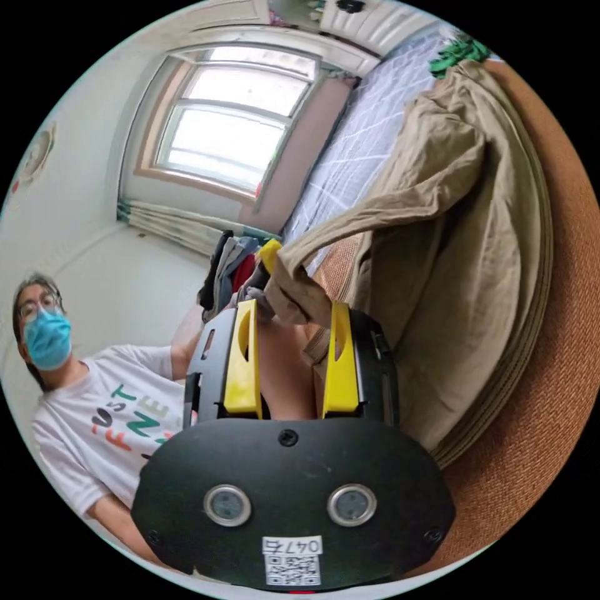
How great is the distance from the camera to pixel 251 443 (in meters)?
0.04

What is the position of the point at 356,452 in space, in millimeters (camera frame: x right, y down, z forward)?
(17, 44, 41)

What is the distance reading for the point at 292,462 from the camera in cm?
3.9

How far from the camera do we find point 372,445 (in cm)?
4.2

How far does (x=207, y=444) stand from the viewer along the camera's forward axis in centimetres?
4.0

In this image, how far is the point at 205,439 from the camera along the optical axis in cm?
4.2

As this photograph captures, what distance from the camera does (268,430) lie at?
46mm

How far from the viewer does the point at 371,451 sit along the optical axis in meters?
0.04

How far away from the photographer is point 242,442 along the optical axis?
4.3 centimetres

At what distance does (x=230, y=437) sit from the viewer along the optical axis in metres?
0.04
